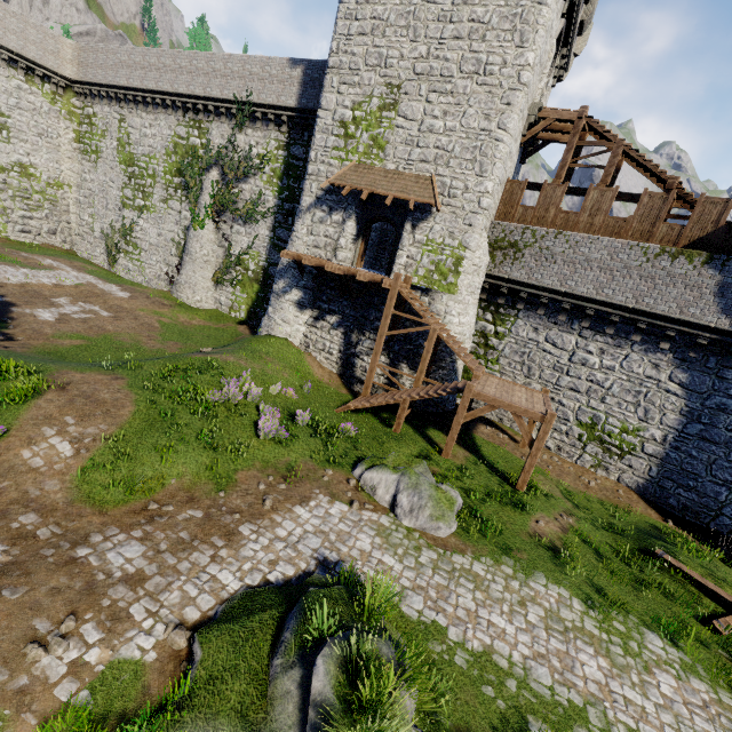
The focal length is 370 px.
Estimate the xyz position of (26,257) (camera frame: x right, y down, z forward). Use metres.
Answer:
(-23.45, -7.48, 25.31)

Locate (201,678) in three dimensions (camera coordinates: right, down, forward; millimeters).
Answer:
(-2531, 4824, 5645)

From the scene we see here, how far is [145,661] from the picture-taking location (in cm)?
590

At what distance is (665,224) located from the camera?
49.2 ft

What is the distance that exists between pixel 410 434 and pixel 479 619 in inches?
321

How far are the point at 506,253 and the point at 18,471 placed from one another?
19629mm

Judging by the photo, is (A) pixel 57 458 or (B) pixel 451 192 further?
(B) pixel 451 192

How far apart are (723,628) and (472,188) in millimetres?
17136

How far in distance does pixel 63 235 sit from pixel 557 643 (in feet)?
138

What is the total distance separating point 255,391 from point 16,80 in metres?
32.4

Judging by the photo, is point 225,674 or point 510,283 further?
point 510,283

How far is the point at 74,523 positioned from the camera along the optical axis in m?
7.84

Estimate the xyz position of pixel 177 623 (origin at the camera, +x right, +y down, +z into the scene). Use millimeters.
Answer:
(-3363, 4611, 6543)

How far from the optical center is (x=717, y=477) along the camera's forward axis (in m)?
14.4

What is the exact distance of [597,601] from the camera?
31.7 ft

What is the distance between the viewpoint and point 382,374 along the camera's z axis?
18906 millimetres

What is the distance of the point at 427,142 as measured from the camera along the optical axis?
55.7 feet

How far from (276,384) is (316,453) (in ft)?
14.3

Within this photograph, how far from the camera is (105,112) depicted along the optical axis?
28.6 meters

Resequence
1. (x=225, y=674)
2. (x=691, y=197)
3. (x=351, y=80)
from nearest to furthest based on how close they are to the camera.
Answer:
(x=225, y=674)
(x=691, y=197)
(x=351, y=80)

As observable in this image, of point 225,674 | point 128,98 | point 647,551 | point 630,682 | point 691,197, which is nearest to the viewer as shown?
point 225,674

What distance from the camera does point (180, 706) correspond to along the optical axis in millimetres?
5355

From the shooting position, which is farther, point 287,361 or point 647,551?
point 287,361
